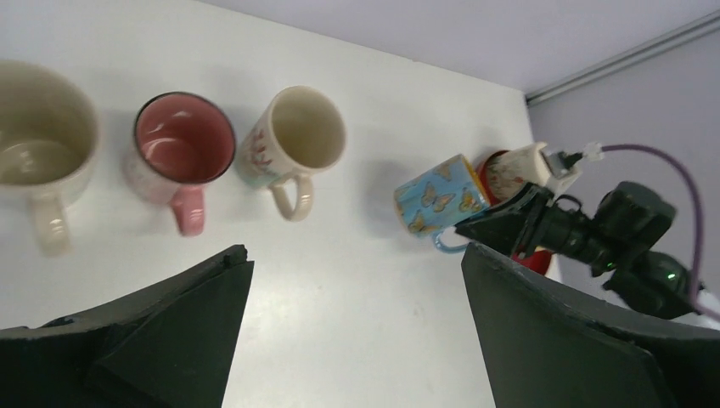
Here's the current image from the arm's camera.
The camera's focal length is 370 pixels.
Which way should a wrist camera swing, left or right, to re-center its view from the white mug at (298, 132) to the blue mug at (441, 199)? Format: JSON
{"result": "right"}
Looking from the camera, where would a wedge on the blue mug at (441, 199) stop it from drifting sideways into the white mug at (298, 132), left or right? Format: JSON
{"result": "left"}
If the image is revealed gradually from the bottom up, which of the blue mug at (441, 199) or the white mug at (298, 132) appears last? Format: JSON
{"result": "the white mug"}
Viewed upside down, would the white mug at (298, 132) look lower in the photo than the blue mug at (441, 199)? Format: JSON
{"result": "yes"}
